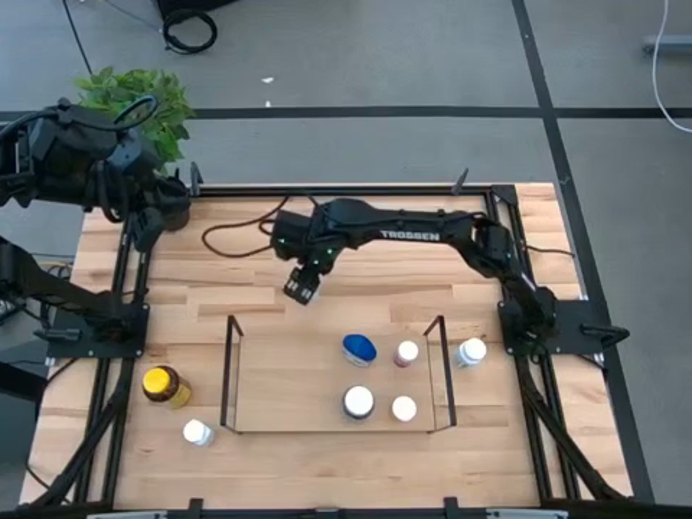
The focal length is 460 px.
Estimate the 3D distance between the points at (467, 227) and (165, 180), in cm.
45.8
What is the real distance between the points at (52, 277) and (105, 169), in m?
0.304
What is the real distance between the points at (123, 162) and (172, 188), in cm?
11.3
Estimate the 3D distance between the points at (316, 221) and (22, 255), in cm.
46.3
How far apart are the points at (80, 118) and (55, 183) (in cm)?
8.8
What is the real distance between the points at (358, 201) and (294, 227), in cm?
11.8
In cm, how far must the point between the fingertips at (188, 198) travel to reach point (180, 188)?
1.8
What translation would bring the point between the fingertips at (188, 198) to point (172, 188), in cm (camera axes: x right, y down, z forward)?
-2.0, -1.3, -1.4
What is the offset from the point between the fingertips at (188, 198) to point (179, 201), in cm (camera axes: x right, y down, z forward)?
-0.3, 0.9, -3.4
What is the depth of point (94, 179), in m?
0.562
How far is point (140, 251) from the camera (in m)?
0.591
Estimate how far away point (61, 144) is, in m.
0.486
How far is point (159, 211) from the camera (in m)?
0.584
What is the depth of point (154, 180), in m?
0.655
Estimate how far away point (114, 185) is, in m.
0.573
